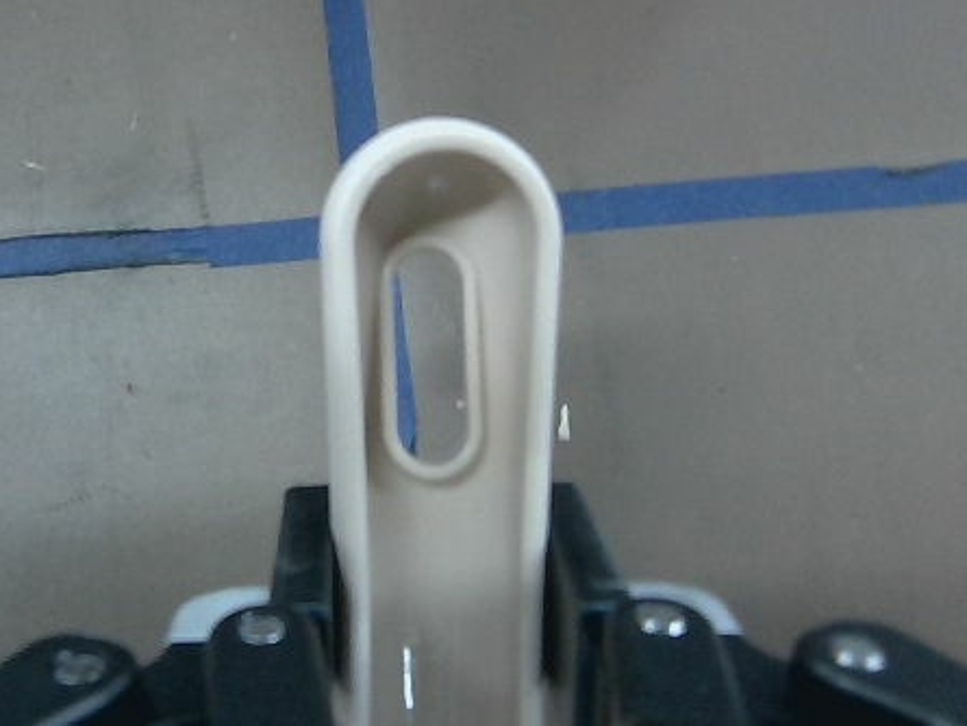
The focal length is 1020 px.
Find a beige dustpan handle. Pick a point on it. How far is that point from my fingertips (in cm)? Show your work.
Where the fingertips would meet: pixel (435, 534), depth: about 15.9 cm
Beige dustpan handle: pixel (440, 540), depth: about 15.7 cm
Forward = object depth - fingertip depth = 15.7 - 15.9 = -0.2 cm
Right of the fingertips: about 0.1 cm
Down from the fingertips: about 0.0 cm
Distance = sqrt(forward^2 + right^2 + down^2) = sqrt((-0.2)^2 + 0.1^2 + 0.0^2) = 0.2 cm
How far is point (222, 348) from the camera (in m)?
0.23
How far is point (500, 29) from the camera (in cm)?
24.4
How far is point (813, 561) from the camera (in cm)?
22.3
